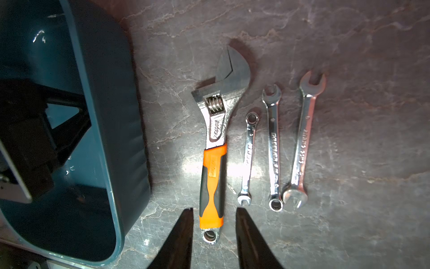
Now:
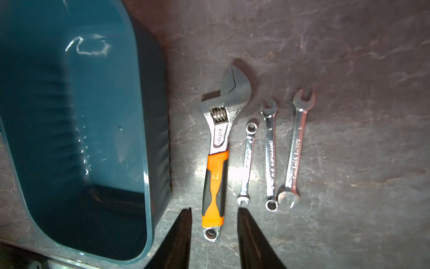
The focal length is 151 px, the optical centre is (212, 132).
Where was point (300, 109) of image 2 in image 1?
[308, 95]
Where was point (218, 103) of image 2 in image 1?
[213, 90]
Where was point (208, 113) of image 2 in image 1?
[202, 103]
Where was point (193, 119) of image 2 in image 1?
[187, 111]
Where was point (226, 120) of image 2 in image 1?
[223, 110]
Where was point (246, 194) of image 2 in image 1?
[248, 193]
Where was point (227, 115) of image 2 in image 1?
[224, 104]
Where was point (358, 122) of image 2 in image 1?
[376, 109]
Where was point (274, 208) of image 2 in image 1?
[279, 207]
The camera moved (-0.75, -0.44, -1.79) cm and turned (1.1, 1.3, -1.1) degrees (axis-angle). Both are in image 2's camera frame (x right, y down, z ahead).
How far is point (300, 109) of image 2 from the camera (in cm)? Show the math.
Same point in image 1: (308, 95)
Lens distortion: small
With the camera's turn undone = (308, 95) rotated by (-1.1, -1.3, 1.1) degrees = (304, 100)
Shift in y = 100 - 109 = -9 px, too small to triangulate
Depth by eye ≈ 15.1 cm
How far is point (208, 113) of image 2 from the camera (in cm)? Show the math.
Same point in image 1: (202, 103)
Lens distortion: small
With the camera's turn undone = (202, 103) rotated by (-1.1, -1.3, 1.1) degrees = (199, 106)
Shift in x = 199 - 208 = -9 px, too small to triangulate
Depth by eye ≈ 16.1 cm
